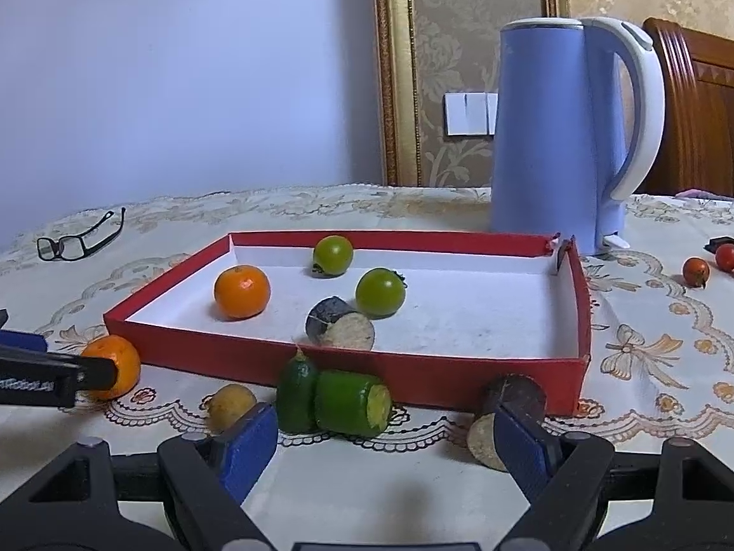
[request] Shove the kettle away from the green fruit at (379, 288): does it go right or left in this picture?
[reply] Right.
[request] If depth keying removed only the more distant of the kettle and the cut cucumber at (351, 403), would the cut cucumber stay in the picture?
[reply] Yes.
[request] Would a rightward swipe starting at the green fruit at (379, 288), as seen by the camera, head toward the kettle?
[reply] Yes.
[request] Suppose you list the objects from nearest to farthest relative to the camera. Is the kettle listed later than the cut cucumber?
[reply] Yes.
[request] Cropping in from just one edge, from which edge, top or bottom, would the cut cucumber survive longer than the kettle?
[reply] Top.
